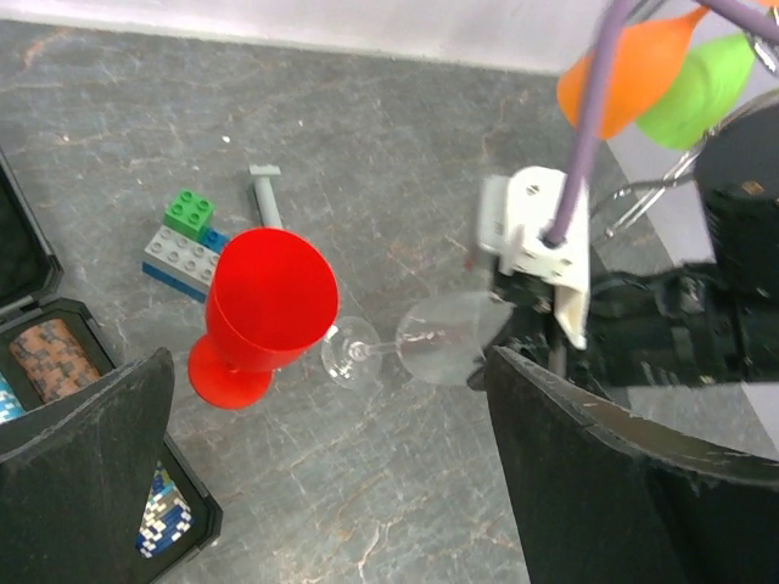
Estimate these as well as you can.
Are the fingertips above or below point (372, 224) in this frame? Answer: below
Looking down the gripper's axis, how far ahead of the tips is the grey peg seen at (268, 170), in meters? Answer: 0.357 m
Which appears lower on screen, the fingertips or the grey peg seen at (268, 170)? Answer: the fingertips
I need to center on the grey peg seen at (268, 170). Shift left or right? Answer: left
